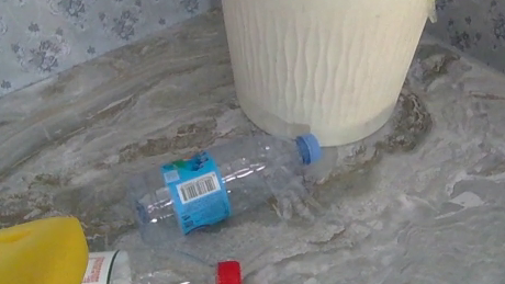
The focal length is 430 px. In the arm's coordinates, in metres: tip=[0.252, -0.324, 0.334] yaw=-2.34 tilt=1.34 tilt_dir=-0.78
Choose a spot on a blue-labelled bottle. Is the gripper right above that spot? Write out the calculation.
Blue-labelled bottle: pixel (183, 195)
Where the gripper would land: below the image
Offset right in the image ~ -0.092 m
Offset up in the image ~ 0.187 m
Image right, in the arm's axes = (cos(yaw), sin(yaw)) = (cos(-2.34), sin(-2.34)) = (-0.696, -0.718)
Image up, in the arm's axes = (-sin(yaw), cos(yaw)) = (0.718, -0.696)
Move = offset right * image right + offset up * image up = -0.092 * (-0.696, -0.718) + 0.187 * (0.718, -0.696) = (0.198, -0.064) m
Goal = tip + move = (0.252, -0.324) + (0.198, -0.064) = (0.450, -0.388) m
Distance to move = sqrt(0.198**2 + (-0.064)**2) = 0.208 m
Lined up (within 0.02 m)? 0.208 >= 0.02, so no
